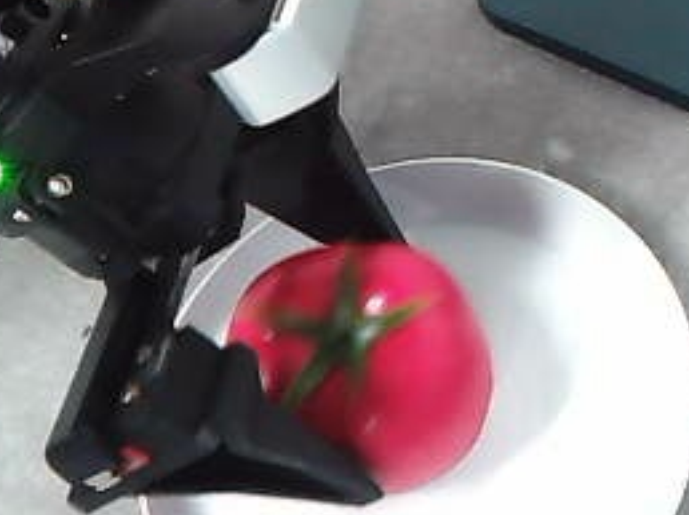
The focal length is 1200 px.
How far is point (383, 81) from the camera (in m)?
0.466
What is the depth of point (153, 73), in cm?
26.3
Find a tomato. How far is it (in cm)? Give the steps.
Position in the image: (375, 364)
Edge pixels: (281, 261), (477, 438)
Apparent size = √((477 - 281)² + (438 - 261)²) = 264 px
True size ≈ 7.9 cm
Distance from the camera = focal length · true size / apparent size = 1200 · 7.9 / 264 = 35.9 cm
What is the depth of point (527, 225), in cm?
41.0
